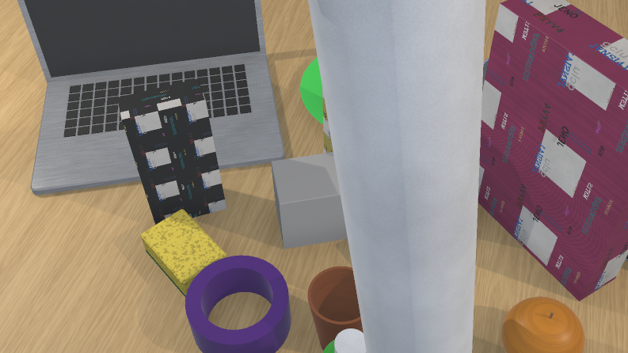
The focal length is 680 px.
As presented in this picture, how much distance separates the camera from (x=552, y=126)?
678 mm

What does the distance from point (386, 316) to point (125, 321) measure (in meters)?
0.506

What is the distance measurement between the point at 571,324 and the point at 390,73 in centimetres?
52.6

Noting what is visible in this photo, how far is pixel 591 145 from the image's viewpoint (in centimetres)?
64.1

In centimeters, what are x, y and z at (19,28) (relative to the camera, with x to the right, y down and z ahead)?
(-49.8, -25.0, 114.6)

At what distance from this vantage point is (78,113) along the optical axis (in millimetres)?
978

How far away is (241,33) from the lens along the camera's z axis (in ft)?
3.364

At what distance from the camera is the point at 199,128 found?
75.5cm

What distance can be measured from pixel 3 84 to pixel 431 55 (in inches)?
38.73

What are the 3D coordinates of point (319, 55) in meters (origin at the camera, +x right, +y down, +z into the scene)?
(0.002, -0.043, 0.243)

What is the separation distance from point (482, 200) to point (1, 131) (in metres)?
0.676

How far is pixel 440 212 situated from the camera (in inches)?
10.66

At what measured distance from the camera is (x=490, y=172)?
0.807 m

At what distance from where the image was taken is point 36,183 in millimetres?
889

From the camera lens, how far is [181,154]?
774mm

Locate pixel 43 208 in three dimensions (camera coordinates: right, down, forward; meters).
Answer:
(-0.347, 0.041, 0.875)

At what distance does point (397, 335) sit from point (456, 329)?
30 mm

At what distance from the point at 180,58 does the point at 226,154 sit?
0.213 meters
